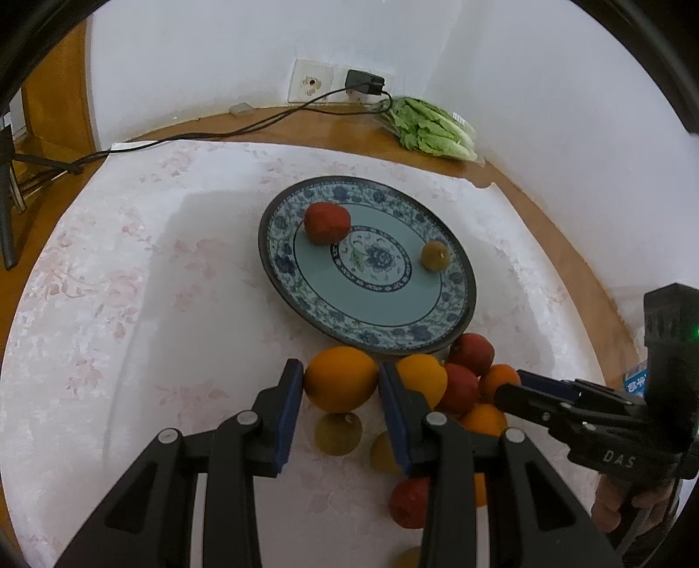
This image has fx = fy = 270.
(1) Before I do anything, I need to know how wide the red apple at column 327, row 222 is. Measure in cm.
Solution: About 3.4 cm.
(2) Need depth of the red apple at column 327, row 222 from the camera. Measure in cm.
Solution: It's roughly 18.0 cm from the lens.
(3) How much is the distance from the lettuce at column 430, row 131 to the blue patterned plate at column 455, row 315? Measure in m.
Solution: Roughly 0.366 m in a straight line.
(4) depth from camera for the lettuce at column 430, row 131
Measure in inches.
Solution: 14.9 in or so.
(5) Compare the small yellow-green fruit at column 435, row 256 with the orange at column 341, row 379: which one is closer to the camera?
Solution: It's the orange.
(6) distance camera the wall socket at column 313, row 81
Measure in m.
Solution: I'd say 0.368 m.
